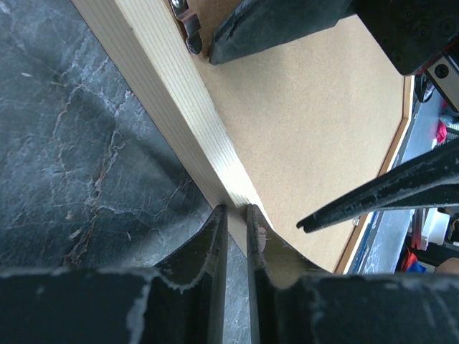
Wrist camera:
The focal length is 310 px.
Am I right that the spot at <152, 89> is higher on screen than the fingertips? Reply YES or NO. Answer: YES
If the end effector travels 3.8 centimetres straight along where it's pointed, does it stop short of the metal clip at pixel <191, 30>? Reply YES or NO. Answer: NO
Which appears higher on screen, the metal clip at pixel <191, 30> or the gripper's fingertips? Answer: the metal clip at pixel <191, 30>
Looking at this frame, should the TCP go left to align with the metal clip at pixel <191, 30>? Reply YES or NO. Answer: YES
